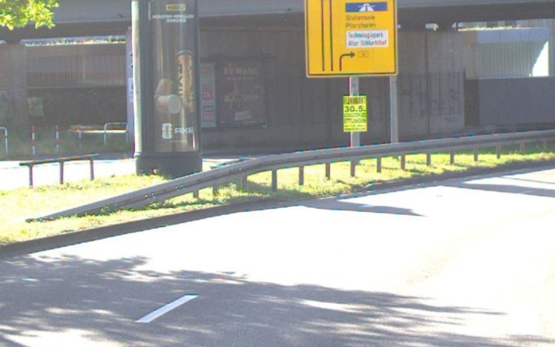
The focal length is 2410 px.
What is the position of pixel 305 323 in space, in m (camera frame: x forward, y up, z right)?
(21.29, -1.32, 0.24)

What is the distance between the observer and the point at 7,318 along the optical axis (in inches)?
829

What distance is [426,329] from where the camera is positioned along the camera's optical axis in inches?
830

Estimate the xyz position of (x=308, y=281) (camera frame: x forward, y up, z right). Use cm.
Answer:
(2672, -119, 34)

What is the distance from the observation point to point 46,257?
29.8m

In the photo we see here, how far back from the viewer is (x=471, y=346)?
19472 millimetres

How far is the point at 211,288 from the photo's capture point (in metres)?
25.2

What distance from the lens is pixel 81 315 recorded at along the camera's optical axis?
2140cm

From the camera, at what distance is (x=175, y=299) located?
2351 centimetres

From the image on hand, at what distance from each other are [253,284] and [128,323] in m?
5.15

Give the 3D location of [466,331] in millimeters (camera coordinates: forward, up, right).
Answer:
(20851, -1364, 1643)

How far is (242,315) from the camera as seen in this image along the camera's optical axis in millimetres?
21898

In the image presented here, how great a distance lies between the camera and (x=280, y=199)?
146 ft
